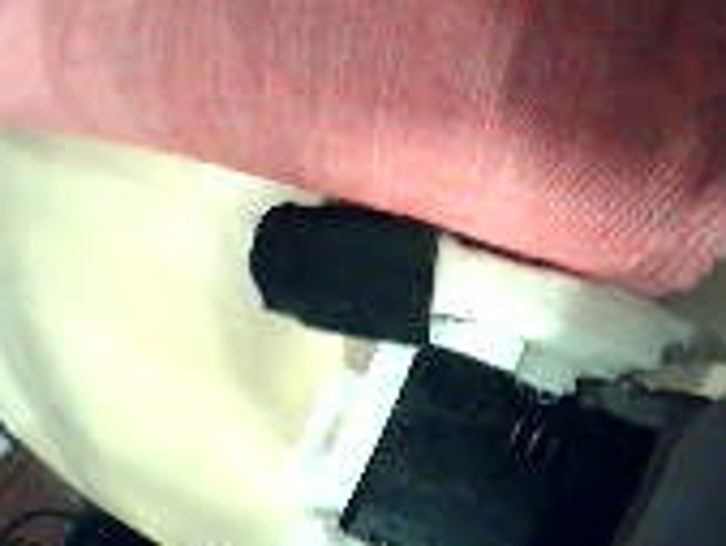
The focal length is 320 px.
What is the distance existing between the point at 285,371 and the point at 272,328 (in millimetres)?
12

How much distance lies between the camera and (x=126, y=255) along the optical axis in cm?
6.5

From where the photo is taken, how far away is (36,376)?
4.16 inches

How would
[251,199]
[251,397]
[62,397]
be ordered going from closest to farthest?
[251,199], [251,397], [62,397]

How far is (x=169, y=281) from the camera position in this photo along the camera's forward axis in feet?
0.216

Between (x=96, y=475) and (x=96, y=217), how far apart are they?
0.196 meters

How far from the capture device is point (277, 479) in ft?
0.299

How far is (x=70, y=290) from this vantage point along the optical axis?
0.074 meters

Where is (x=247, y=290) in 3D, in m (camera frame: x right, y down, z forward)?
(-0.024, 0.003, 0.063)

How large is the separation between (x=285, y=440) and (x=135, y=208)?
0.231ft

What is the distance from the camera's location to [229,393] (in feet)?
0.253

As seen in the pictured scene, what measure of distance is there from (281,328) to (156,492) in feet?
0.475

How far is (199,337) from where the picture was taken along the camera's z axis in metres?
0.071

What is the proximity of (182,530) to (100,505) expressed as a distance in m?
0.127

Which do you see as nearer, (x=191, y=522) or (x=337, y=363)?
(x=337, y=363)

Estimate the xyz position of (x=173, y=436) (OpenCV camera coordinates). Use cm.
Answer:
(-6.5, 5.7, 9.3)

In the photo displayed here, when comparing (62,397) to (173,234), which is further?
(62,397)

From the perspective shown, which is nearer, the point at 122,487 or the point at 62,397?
the point at 62,397

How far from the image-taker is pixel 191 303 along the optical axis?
0.067 metres

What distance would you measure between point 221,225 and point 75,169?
45 millimetres

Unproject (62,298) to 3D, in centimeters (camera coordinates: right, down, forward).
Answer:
(-9.5, 0.7, 7.7)

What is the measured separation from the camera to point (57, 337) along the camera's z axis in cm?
8.6

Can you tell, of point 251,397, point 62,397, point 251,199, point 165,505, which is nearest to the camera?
point 251,199
